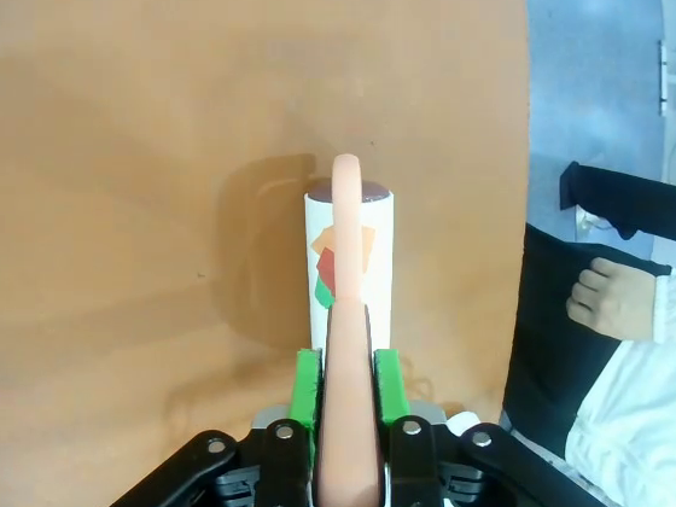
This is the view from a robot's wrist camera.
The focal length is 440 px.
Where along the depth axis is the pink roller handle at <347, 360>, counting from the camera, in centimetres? about 13.5 centimetres
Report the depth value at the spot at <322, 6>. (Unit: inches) about 8.0 inches
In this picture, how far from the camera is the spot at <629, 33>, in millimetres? about 1674 millimetres
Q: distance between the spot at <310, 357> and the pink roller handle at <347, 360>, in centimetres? about 1.5 centimetres
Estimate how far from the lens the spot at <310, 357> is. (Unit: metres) about 0.144 metres
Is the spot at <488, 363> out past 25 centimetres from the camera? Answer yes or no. yes
